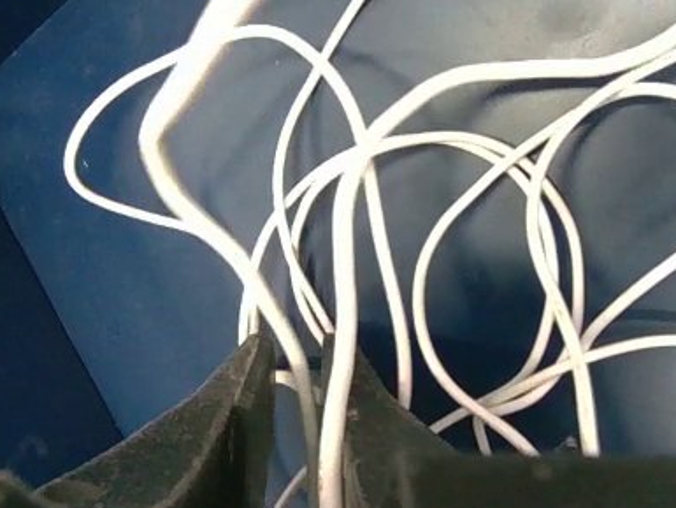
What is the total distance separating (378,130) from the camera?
146 millimetres

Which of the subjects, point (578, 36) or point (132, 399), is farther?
point (132, 399)

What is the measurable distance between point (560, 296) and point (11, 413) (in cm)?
11.5

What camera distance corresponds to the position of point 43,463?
0.528 ft

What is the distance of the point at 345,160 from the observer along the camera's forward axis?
149 millimetres

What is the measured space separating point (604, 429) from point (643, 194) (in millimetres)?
44

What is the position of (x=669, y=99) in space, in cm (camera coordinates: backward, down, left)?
(-12.7, -2.6, -5.5)

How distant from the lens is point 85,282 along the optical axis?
181mm

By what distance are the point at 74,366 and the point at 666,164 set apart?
0.14m

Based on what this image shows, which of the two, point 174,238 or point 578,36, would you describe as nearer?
point 578,36

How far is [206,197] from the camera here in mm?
164

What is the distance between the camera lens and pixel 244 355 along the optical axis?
12.8cm

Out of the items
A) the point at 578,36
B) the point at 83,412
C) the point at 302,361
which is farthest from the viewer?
the point at 83,412

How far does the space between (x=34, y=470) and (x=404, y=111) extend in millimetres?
106

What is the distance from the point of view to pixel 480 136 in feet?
0.45

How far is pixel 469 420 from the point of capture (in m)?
0.15

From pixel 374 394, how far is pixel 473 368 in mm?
45

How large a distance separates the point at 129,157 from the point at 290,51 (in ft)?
0.15

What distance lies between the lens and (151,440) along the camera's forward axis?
9.0cm

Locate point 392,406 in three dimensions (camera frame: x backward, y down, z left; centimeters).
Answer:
(-10.2, 2.1, -0.7)

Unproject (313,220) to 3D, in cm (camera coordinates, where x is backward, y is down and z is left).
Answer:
(-15.5, -0.7, 0.5)

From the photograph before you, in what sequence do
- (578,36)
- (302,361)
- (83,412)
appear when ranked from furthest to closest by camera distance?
(83,412) > (302,361) > (578,36)

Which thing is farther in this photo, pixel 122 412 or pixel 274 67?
pixel 122 412
